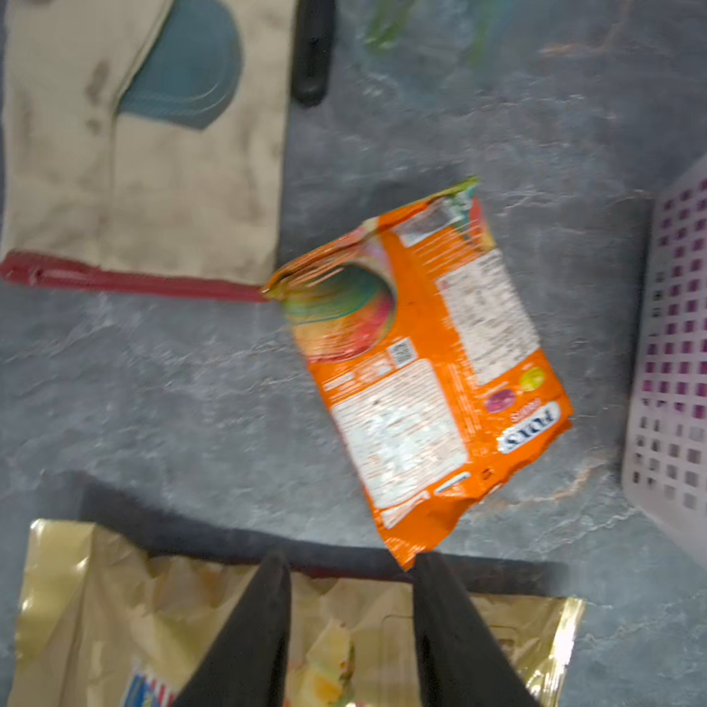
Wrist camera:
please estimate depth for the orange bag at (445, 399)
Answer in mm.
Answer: ~214 mm.
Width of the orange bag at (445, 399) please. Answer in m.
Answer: ~0.123 m.
